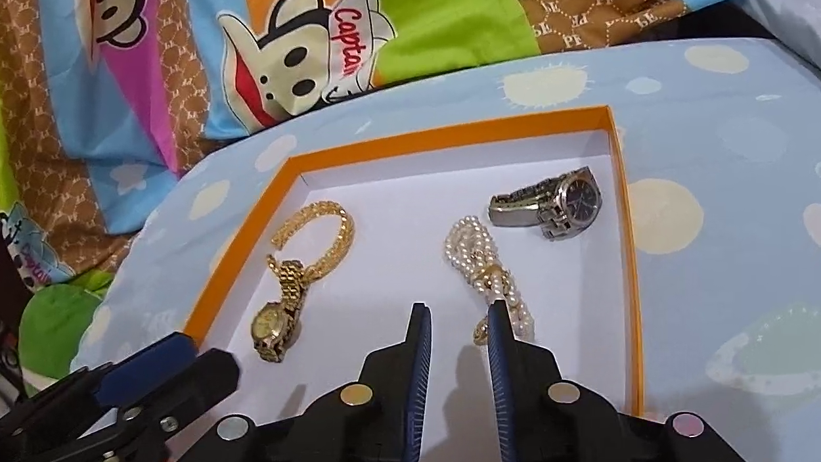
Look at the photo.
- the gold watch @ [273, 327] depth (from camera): 18.1 cm
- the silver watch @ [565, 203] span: 4.9 cm
